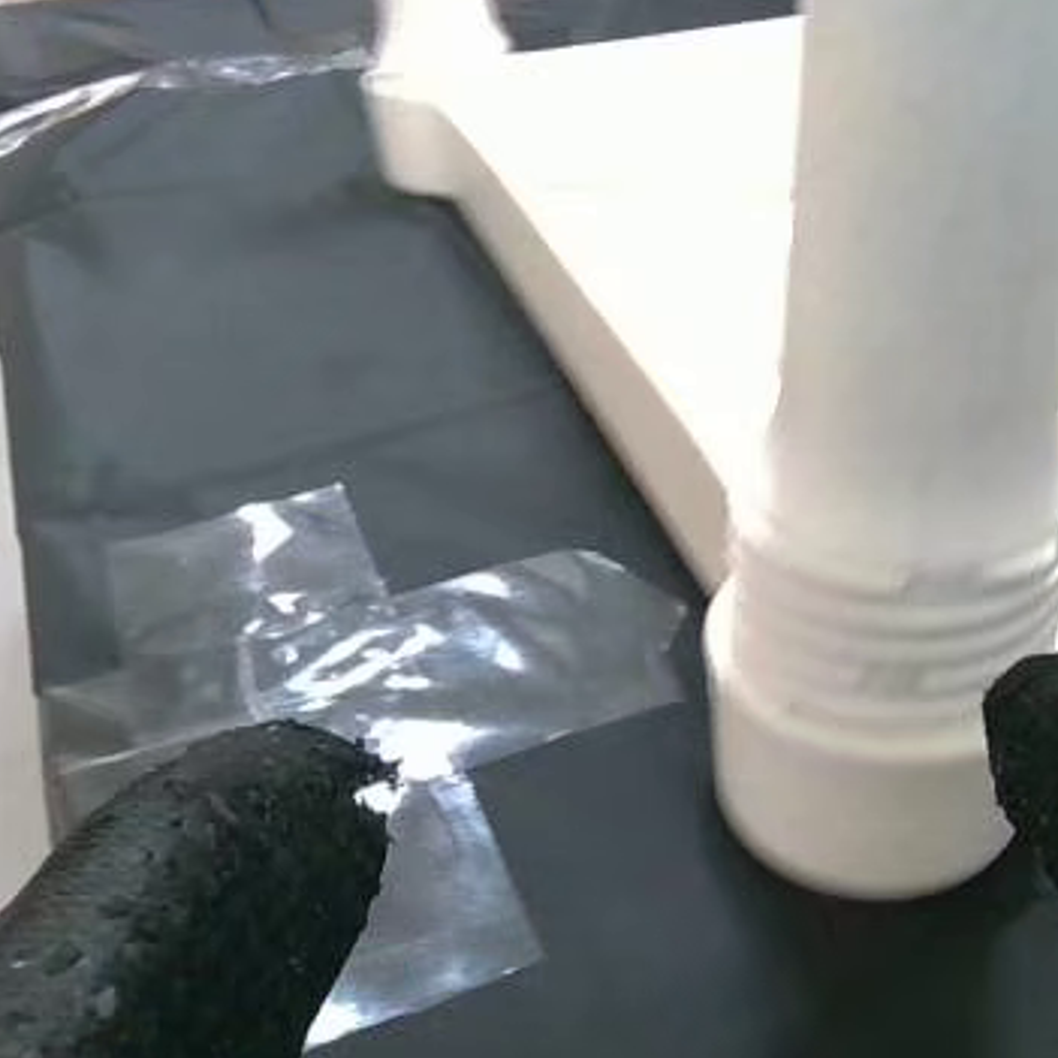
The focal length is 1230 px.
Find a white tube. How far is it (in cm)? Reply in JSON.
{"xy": [441, 34], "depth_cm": 39.1}
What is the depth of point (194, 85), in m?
0.51
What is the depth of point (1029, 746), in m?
0.10
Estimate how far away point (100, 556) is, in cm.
26.9
